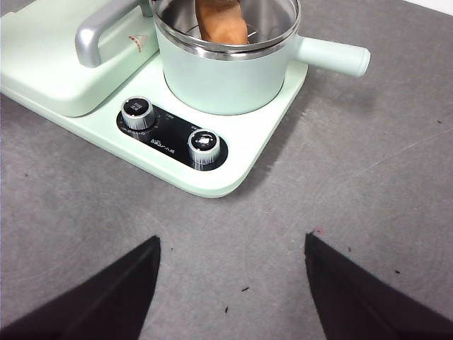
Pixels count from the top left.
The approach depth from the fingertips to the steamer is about 0.229 m.
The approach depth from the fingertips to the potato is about 0.263 m.
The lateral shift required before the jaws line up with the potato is 0.013 m to the left.
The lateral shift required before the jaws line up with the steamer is 0.006 m to the left.
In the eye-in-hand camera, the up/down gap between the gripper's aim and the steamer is 0.044 m up.
